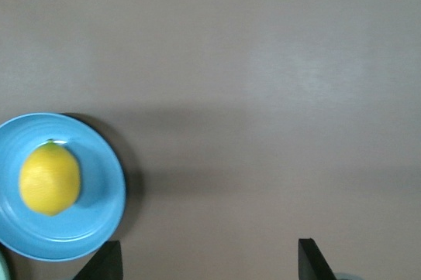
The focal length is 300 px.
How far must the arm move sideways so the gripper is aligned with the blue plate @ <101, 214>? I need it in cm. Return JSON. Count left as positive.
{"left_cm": 15.9}

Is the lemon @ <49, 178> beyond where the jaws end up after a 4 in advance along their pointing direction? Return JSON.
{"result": true}

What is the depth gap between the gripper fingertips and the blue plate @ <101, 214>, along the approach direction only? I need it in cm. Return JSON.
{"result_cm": 22.7}

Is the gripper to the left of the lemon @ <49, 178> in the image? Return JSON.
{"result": false}

